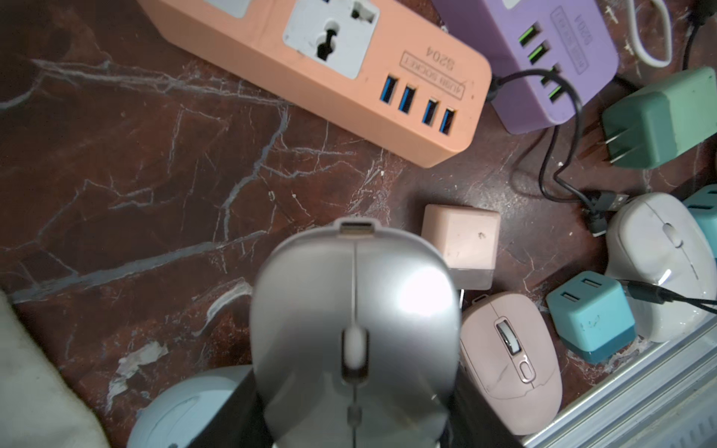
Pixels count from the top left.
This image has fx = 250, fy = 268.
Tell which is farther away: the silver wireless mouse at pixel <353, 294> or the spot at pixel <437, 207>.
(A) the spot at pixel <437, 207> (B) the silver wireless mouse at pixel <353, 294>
A
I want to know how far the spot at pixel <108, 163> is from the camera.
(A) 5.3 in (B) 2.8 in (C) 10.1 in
A
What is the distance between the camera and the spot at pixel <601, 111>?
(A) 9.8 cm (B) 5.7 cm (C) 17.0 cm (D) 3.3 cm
C
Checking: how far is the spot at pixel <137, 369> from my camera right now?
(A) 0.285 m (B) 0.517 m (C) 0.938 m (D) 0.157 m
D
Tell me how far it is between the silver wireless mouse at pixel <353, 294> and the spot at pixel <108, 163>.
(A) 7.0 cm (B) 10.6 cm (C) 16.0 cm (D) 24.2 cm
C
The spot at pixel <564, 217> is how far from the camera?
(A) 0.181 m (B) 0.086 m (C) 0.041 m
A
